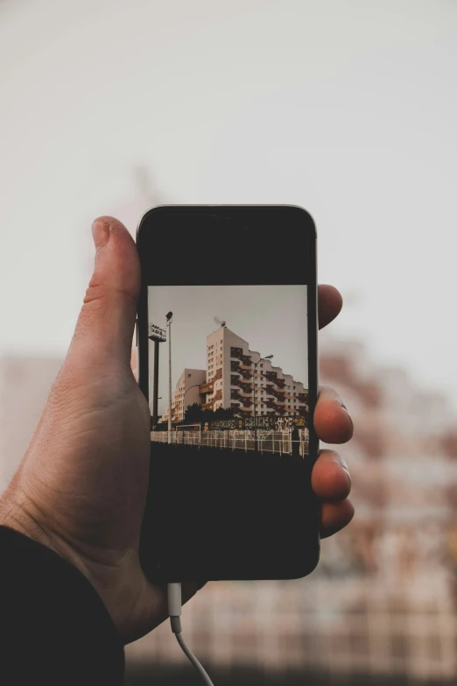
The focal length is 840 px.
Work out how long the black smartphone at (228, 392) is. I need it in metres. Roughly 0.134 metres.
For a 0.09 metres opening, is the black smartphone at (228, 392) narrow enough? yes
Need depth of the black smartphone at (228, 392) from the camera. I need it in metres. Close to 0.307 metres.
